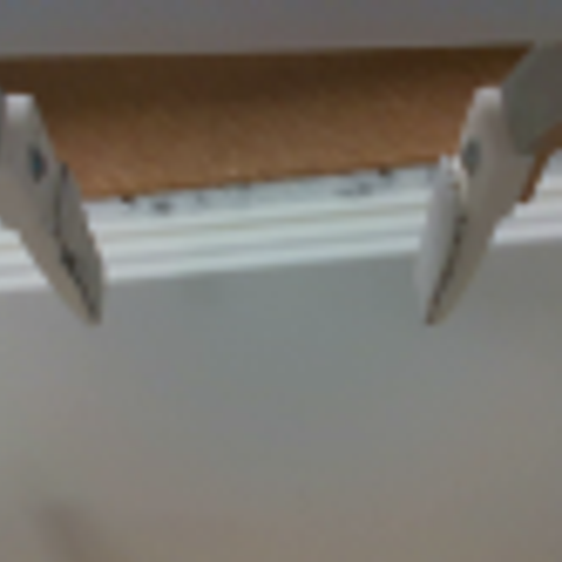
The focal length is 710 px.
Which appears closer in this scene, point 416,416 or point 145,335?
point 145,335

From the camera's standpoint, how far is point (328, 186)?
0.236m

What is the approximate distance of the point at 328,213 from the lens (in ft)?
0.751

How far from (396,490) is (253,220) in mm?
139

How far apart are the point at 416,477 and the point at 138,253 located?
0.150 metres

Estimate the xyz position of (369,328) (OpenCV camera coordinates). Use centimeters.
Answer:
(3.0, 1.6, 24.4)

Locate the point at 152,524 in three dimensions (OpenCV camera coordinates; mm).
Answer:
(-54, 102, 299)

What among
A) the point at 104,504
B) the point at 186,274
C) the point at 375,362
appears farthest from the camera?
the point at 104,504

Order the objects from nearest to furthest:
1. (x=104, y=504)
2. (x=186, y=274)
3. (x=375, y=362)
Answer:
(x=186, y=274) < (x=375, y=362) < (x=104, y=504)

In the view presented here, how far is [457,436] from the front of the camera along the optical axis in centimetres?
28.0

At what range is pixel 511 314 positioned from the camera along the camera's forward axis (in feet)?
0.800

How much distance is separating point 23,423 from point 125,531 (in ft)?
0.247

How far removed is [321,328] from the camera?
0.243 meters

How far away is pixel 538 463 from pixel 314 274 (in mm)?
137

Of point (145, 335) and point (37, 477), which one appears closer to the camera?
point (145, 335)

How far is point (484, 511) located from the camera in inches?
12.17

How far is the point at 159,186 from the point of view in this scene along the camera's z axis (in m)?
0.239

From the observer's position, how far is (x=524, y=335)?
0.250 metres

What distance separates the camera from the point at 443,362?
25.6 cm

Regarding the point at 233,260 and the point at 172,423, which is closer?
the point at 233,260

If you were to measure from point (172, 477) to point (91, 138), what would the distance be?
0.438ft

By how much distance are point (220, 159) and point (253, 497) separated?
0.466ft

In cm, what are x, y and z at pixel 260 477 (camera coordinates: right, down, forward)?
(-0.8, 7.9, 28.6)
